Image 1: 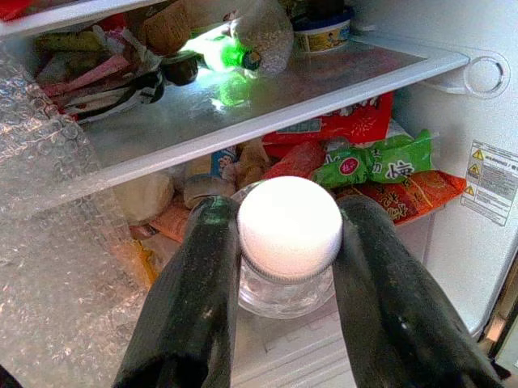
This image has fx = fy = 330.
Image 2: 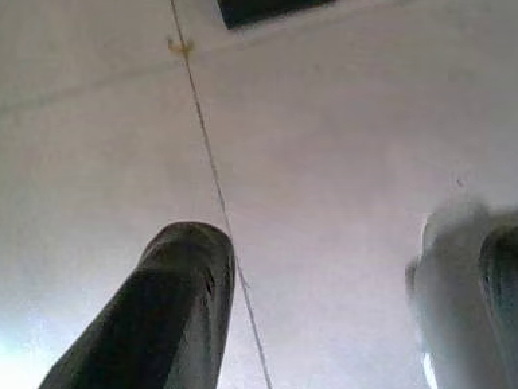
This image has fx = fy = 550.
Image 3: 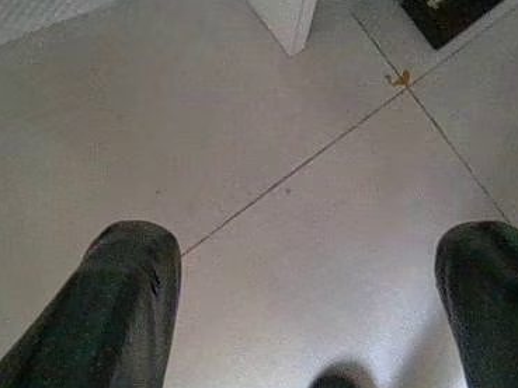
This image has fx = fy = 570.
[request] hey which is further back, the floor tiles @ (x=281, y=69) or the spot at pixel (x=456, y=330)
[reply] the floor tiles @ (x=281, y=69)
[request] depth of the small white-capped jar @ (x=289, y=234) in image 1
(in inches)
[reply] 3.2 in
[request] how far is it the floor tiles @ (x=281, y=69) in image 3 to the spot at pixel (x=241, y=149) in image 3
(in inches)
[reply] 4.0 in
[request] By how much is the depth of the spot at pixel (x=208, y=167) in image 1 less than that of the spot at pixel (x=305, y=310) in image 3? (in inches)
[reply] 5.4 in
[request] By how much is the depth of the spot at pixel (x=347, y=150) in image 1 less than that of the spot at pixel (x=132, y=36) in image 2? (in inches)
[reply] 4.0 in
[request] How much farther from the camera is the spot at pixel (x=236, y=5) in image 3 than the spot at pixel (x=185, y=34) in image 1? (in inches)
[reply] 5.0 in
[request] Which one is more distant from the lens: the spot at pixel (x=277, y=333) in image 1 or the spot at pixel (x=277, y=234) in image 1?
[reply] the spot at pixel (x=277, y=333) in image 1
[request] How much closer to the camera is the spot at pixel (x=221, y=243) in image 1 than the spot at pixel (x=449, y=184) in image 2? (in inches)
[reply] 17.2 in
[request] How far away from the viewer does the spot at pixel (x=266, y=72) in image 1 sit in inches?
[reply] 21.0 in
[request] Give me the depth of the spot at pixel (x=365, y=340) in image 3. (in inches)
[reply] 24.8 in
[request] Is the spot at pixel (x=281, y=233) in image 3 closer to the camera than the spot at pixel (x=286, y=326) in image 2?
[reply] no
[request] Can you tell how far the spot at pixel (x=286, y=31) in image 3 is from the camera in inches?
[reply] 23.7 in
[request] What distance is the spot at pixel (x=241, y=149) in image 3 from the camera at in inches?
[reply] 25.4 in
